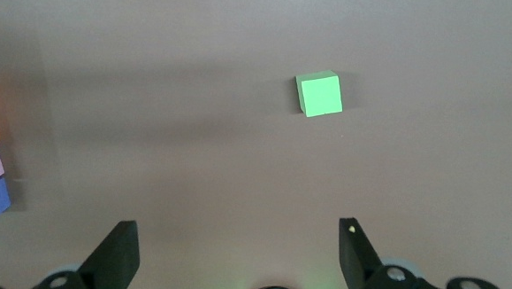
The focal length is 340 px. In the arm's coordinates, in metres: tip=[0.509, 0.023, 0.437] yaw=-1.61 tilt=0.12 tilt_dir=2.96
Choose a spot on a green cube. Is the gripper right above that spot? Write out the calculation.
Green cube: at (319, 88)
Spot straight below the gripper: (257, 74)
Gap right in the image ≈ 0.100 m
Gap up in the image ≈ -0.013 m
Image right, in the arm's axes = (cos(yaw), sin(yaw)) = (cos(-1.61), sin(-1.61)) = (-0.039, -0.999)
Image up, in the arm's axes = (-sin(yaw), cos(yaw)) = (0.999, -0.039)
Move = gap right · image right + gap up · image up = 0.100 · (-0.039, -0.999) + (-0.013) · (0.999, -0.039) = (-0.017, -0.099) m
Target = tip + move = (0.509, 0.023) + (-0.017, -0.099) = (0.492, -0.076) m
Length of the move = √((-0.017)² + (-0.099)²) = 0.100 m
Lined up (within 0.02 m)? 0.100 ≥ 0.02, so no
